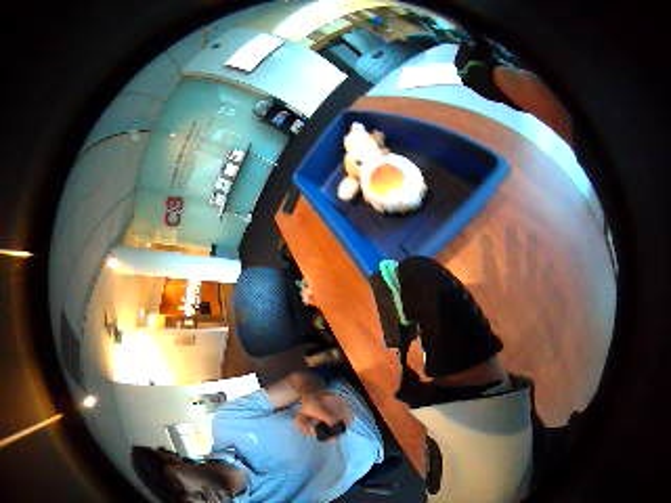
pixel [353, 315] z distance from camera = 0.32 meters
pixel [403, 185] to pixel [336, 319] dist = 0.29 meters
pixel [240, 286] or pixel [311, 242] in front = pixel [311, 242]
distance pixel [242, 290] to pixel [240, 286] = 0.02 meters
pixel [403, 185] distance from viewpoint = 0.20 meters
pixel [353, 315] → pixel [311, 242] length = 0.23 meters
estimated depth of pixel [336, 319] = 0.35 meters
